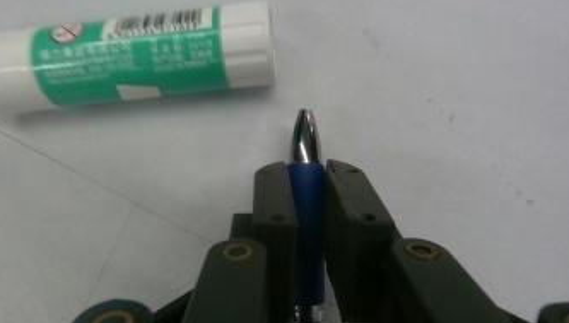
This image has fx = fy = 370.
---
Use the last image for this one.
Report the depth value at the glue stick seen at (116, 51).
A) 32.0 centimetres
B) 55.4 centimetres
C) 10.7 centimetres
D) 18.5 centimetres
C
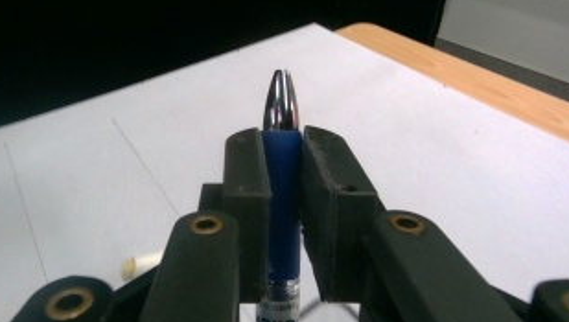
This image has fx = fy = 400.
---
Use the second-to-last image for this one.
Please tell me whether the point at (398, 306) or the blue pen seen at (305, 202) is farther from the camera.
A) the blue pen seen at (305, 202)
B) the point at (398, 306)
A
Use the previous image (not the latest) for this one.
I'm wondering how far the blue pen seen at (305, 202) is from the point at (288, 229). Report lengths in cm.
2.0 centimetres
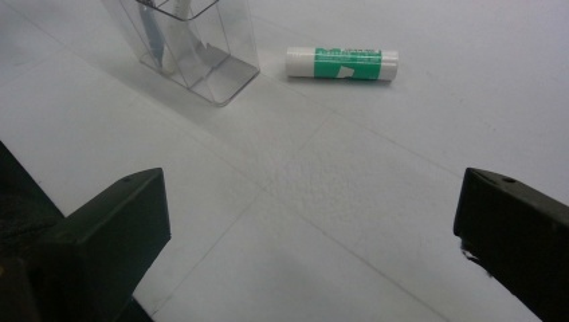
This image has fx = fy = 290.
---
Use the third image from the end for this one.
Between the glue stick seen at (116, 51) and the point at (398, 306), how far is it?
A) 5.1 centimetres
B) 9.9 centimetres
B
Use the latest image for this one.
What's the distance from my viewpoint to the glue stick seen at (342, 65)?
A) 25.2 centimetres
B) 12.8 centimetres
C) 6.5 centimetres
A
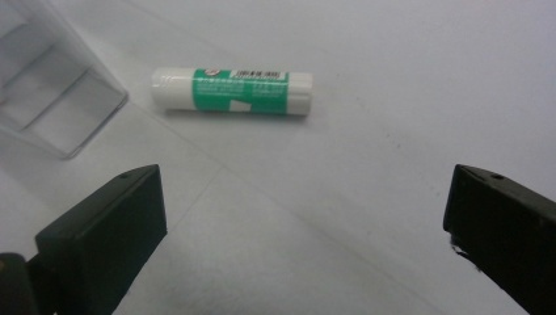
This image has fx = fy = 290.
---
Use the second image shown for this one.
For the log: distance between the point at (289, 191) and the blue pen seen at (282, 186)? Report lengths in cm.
0.2 centimetres
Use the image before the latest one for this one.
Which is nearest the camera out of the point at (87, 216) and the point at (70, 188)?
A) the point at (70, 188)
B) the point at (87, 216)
B
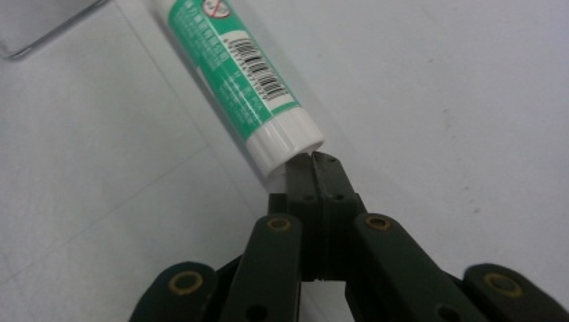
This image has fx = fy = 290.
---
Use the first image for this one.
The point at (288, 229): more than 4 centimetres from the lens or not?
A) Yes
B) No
A
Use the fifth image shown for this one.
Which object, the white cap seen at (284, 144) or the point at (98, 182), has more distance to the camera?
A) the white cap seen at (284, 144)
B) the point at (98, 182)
B
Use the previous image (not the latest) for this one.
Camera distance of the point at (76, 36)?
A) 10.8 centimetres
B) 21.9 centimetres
B
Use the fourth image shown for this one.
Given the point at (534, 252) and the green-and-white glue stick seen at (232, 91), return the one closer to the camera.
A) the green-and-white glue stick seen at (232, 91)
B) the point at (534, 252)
B
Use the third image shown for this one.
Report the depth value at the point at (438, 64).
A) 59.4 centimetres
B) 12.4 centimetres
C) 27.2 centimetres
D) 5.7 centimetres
C
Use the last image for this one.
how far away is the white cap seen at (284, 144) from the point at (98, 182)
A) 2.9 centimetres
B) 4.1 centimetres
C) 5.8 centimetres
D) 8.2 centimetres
D
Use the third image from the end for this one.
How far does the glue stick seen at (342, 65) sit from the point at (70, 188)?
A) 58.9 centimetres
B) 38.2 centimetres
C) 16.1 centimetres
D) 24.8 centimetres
D
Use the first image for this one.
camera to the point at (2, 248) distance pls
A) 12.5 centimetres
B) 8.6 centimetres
A
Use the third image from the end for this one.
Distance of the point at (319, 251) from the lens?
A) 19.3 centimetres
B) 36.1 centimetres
A
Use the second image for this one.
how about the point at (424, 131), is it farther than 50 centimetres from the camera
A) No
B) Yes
A
